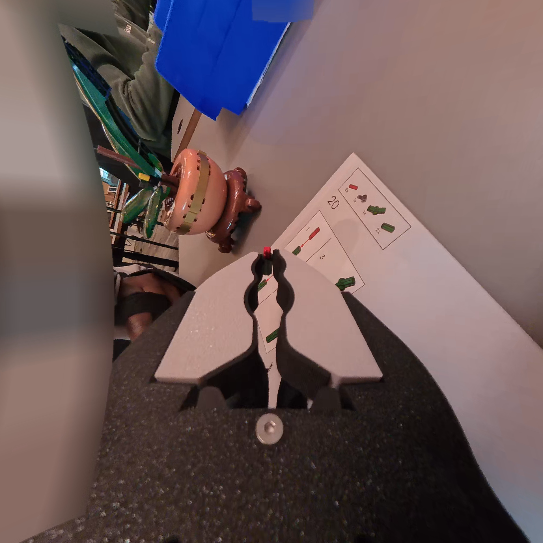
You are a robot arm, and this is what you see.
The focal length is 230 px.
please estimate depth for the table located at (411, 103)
12.4 cm.
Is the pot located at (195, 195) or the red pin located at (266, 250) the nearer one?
That's the red pin.
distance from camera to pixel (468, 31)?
Approximately 10.8 cm.
